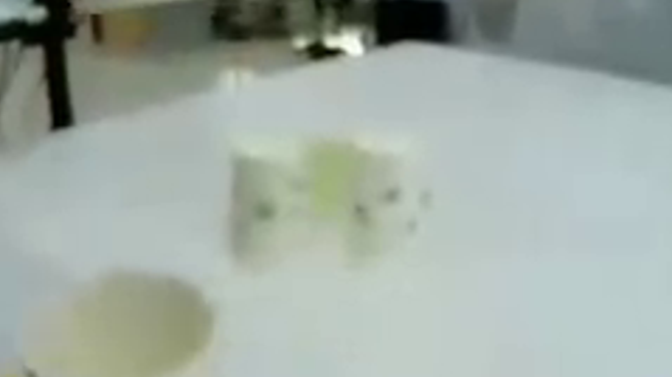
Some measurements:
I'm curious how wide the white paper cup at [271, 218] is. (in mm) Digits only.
55

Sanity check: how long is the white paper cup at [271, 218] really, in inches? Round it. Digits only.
3

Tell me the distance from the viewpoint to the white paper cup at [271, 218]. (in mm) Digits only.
390

